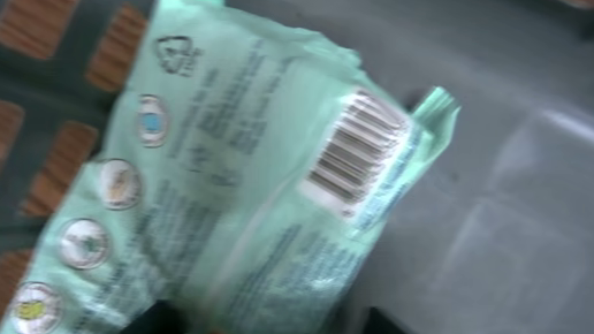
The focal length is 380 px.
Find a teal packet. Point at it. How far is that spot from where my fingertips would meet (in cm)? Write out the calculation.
Where the fingertips would meet: pixel (265, 323), depth ≈ 9.5 cm
Teal packet: pixel (219, 218), depth ≈ 9.1 cm
Forward = object depth − fingertip depth = 9.1 − 9.5 = -0.4 cm
Right of the fingertips ≈ -1.1 cm
Down from the fingertips ≈ -2.7 cm
Distance = √(forward² + right² + down²) = √((-0.4)² + (-1.1)² + (-2.7)²) = 2.9 cm
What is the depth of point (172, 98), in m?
0.09
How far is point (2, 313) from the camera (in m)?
0.10
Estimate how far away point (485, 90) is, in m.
0.10
